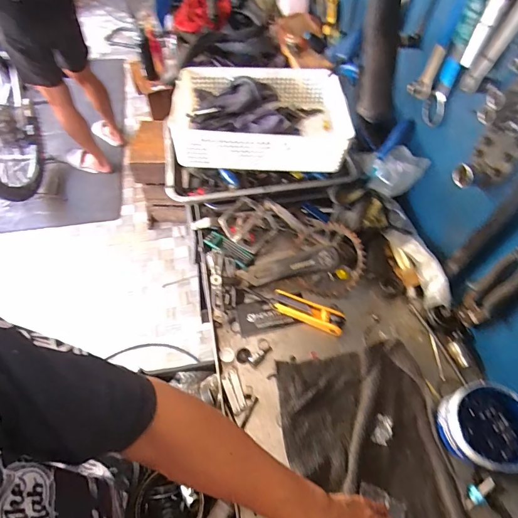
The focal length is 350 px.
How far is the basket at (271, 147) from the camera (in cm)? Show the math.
Edges: (167, 118), (352, 122)
True span ≈ 37.7 cm
Apparent span = √((352 − 167)² + (122 − 118)²) = 185 px
Distance = focal length × true span / apparent span = 350 × 37.7 / 185 = 71.3 cm
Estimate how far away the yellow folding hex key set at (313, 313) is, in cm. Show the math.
Edges: (274, 299), (343, 326)
True span ≈ 13.2 cm
Apparent span = √((343 − 274)² + (326 − 299)²) = 74 px
Distance = focal length × true span / apparent span = 350 × 13.2 / 74 = 62.4 cm
